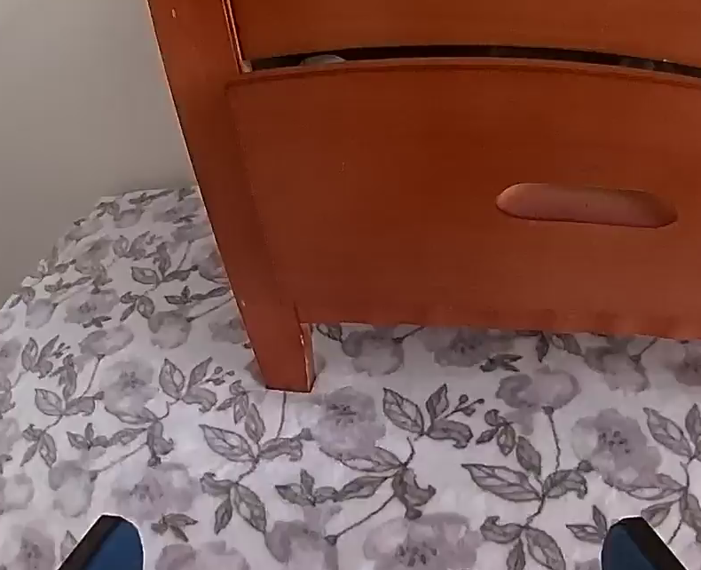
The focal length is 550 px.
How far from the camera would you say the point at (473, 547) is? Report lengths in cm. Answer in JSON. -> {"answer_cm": 32.6}
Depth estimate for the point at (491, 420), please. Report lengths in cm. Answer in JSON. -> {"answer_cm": 40.5}
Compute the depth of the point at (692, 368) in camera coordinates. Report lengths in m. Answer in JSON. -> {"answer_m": 0.410}
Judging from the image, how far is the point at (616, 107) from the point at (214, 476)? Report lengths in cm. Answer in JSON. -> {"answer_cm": 37.2}
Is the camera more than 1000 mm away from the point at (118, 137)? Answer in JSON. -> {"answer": false}
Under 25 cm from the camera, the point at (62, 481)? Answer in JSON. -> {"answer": false}
